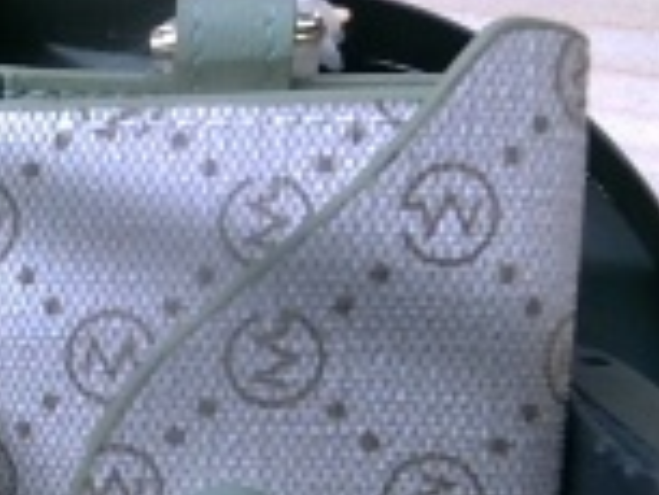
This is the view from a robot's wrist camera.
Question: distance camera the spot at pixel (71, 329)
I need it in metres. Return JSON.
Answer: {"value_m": 0.079}

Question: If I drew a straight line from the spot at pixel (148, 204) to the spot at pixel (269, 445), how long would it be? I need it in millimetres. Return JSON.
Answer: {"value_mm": 23}

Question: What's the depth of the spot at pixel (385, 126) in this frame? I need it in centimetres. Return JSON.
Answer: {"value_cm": 8.0}

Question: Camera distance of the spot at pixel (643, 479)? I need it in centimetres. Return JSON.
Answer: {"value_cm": 7.7}

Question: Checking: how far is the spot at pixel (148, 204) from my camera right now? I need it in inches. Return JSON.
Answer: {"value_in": 3.1}

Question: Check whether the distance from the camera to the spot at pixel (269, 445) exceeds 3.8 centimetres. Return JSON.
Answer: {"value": true}

